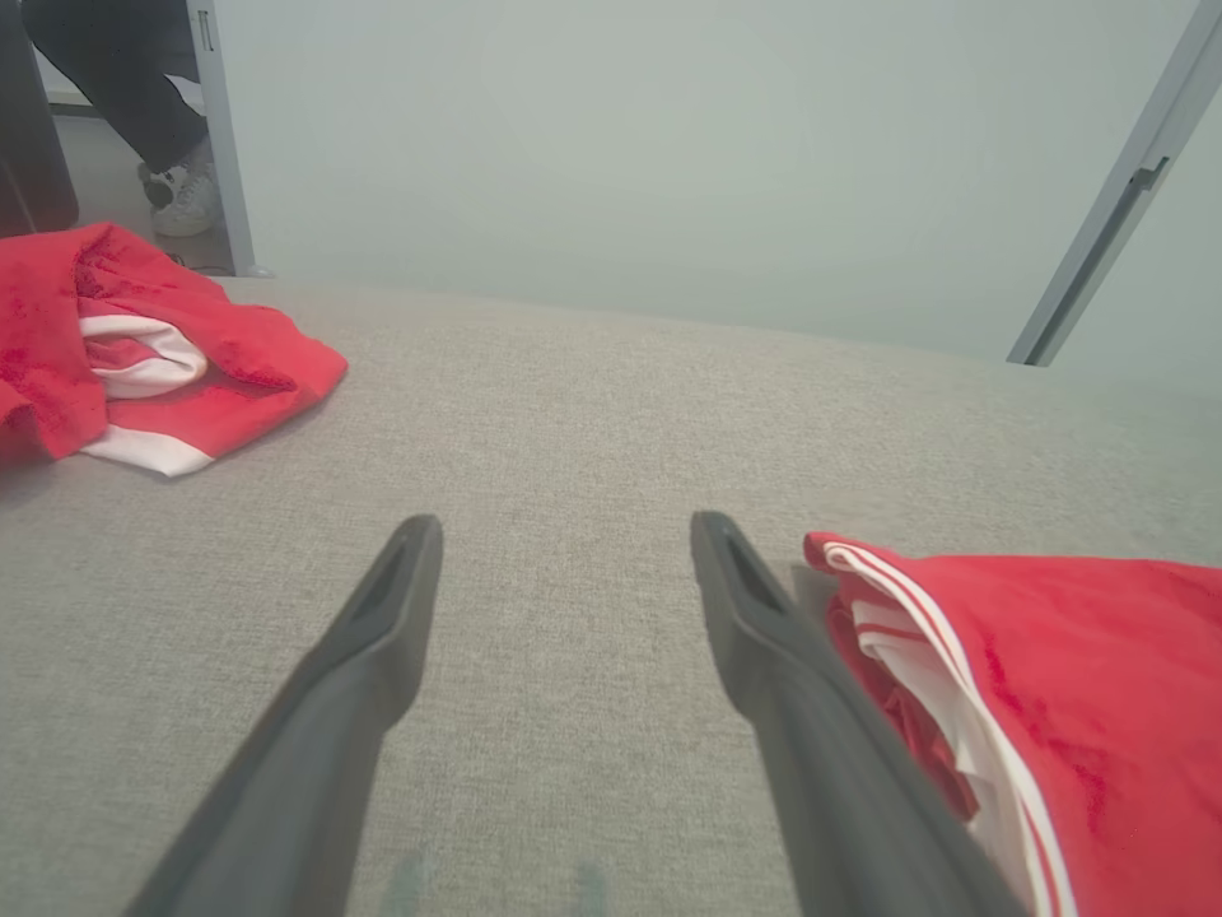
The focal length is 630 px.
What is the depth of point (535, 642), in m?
0.21
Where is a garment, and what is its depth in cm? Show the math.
Location: (54, 348)
Edge pixels: (51, 233), (104, 456)
Span in the image = √((104 - 51)² + (456 - 233)²) = 229 px
Physical span ≈ 10.0 cm
Distance = focal length · physical span / span in the image = 630 · 10.0 / 229 = 27.5 cm
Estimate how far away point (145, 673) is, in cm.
19.4
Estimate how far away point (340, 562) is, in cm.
23.2
